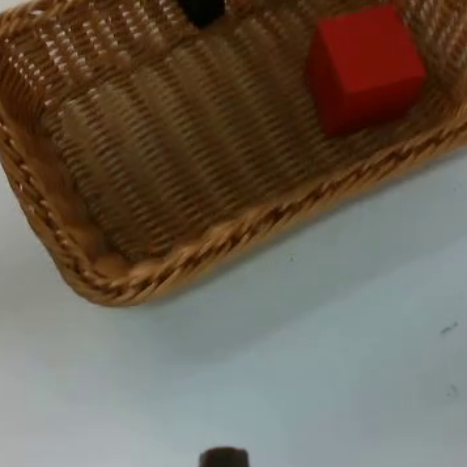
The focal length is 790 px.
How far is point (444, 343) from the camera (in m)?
0.462
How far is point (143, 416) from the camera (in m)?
0.450
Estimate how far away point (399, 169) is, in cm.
43.6
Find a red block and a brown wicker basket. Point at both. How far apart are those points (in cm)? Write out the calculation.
Red block: at (365, 71), depth ≈ 44.6 cm
Brown wicker basket: at (162, 145), depth ≈ 49.3 cm
Offset across the image ≈ 12.1 cm
Depth offset = 49.3 - 44.6 = 4.7 cm
Straight-line distance = sqrt(offset across the image^2 + depth offset^2) = sqrt(12.1^2 + 4.7^2) = 13.0 cm
